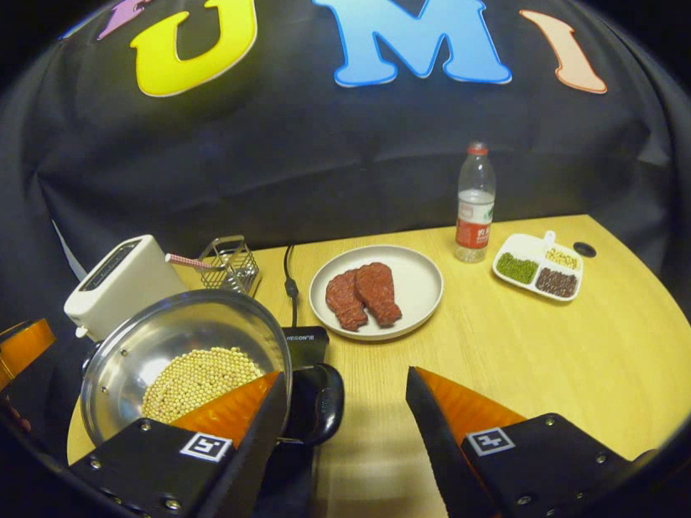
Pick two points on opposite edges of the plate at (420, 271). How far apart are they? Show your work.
Real span ≈ 21.1 cm
Edge pixels: (309, 292), (443, 292)
Apparent span = 443 - 309 = 134 px
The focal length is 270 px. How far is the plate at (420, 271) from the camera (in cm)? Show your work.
Depth = focal length * real span / apparent span = 270 * 21.1 / 134 = 42.5 cm
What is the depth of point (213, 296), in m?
0.261
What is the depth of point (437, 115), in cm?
40.9
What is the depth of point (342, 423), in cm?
26.5
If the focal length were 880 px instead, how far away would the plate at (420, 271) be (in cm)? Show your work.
Depth = focal length * real span / apparent span = 880 * 21.1 / 134 = 138.6 cm
